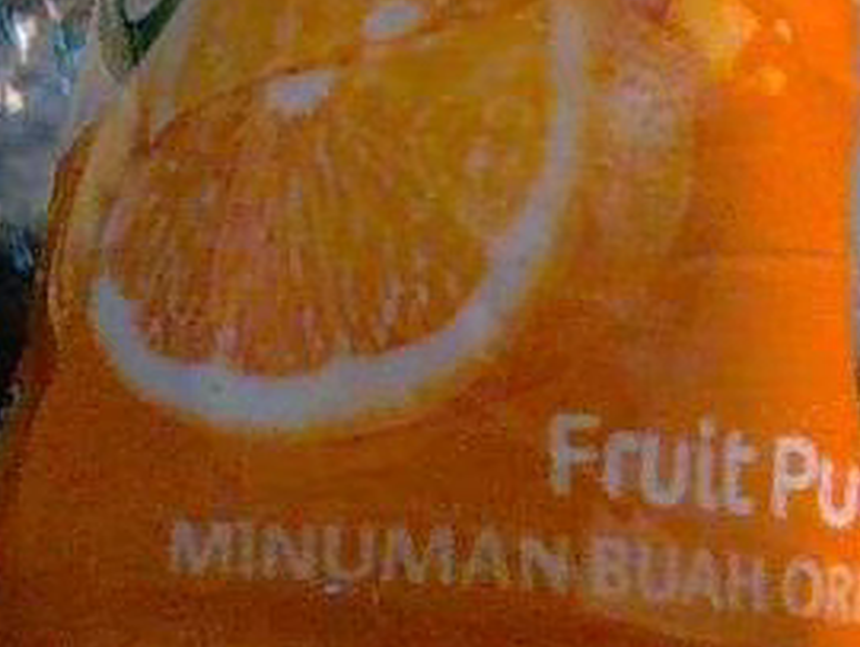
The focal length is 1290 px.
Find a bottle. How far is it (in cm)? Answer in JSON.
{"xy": [469, 597], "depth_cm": 5.8}
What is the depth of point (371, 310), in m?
0.063
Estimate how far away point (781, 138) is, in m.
0.064
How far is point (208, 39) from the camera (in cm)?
7.0
